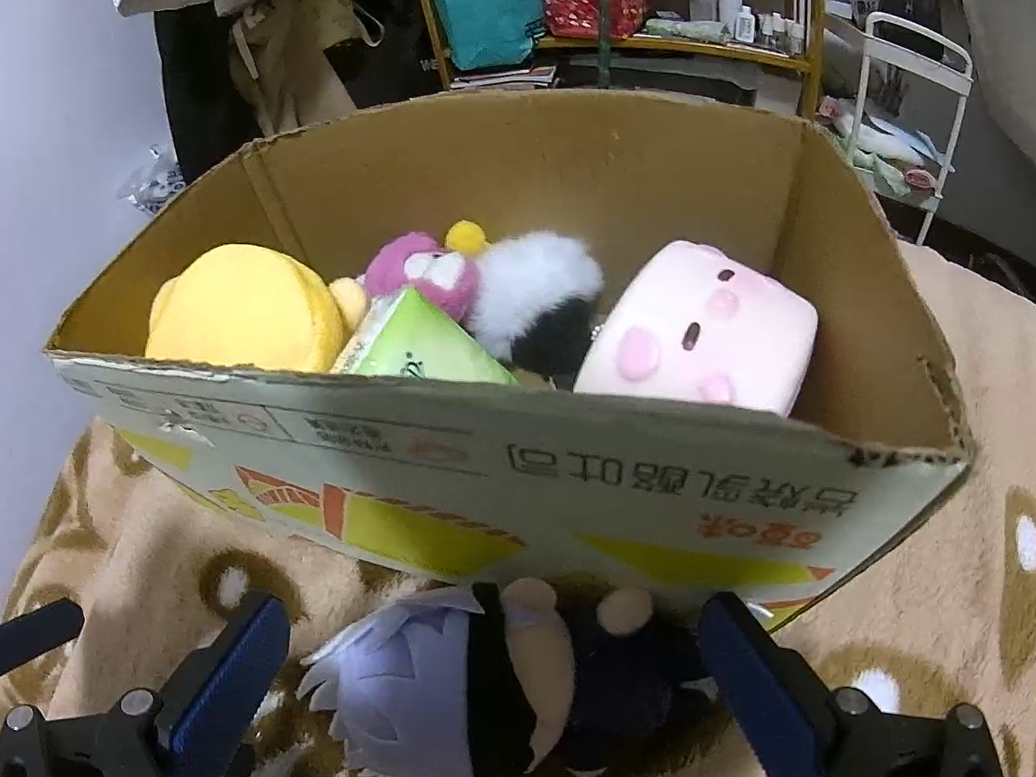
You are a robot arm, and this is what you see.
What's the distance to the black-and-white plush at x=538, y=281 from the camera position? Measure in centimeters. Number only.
17.5

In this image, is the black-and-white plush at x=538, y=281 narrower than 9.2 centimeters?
yes

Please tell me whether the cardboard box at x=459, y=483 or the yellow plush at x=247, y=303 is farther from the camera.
yellow plush

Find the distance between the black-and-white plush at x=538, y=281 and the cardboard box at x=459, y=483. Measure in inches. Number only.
4.5

